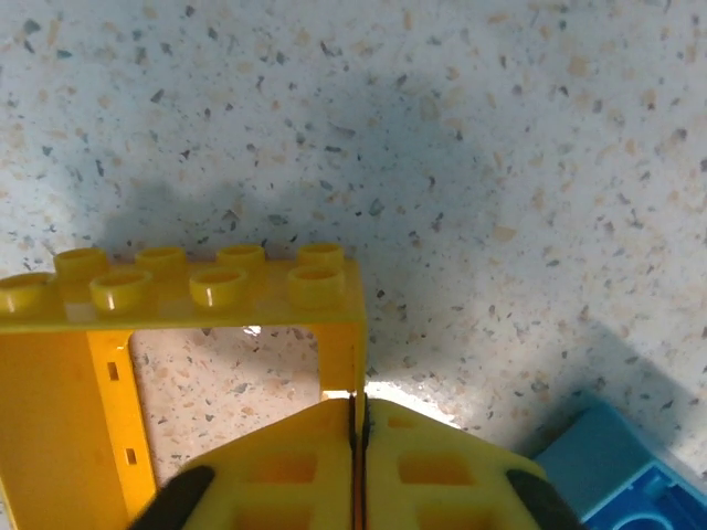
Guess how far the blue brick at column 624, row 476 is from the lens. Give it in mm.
Depth: 82 millimetres.

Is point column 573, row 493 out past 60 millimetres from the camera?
yep

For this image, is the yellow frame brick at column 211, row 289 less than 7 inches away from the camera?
yep

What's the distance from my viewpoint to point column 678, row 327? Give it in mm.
Roughly 97 millimetres.

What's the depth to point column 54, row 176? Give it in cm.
Around 9 centimetres.

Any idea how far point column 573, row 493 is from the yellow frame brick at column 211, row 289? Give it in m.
~0.08 metres

